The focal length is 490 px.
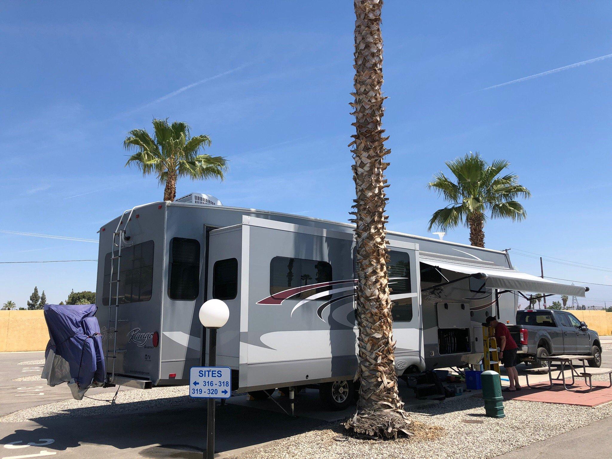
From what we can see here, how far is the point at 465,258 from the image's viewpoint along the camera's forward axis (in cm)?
1231

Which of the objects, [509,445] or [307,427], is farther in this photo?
[307,427]

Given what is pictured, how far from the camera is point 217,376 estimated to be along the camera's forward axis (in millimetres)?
5578

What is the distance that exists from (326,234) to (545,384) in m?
7.43

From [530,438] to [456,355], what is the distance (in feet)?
15.1

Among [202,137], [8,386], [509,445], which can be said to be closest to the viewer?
[509,445]

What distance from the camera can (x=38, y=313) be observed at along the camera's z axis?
26516mm

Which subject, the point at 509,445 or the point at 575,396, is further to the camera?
the point at 575,396

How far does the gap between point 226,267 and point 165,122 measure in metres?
12.2

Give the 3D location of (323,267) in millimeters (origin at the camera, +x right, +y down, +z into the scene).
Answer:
(281, 614, 8094)

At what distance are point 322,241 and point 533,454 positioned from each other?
4163 millimetres

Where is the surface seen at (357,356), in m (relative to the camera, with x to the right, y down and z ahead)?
(0.85, 2.11, 8.19)

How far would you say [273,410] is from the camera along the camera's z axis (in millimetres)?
9648

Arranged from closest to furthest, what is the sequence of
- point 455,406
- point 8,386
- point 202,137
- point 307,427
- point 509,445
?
point 509,445 → point 307,427 → point 455,406 → point 8,386 → point 202,137

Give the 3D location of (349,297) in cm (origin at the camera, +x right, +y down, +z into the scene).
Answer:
(73, 115, 839)

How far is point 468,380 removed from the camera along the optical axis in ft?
37.8

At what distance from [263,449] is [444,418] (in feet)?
11.0

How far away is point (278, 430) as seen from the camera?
25.9 feet

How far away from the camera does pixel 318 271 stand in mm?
8000

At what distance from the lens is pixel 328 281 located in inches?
320

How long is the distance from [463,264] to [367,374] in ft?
17.3

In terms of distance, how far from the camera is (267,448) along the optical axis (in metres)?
6.70

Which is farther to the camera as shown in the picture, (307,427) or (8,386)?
(8,386)
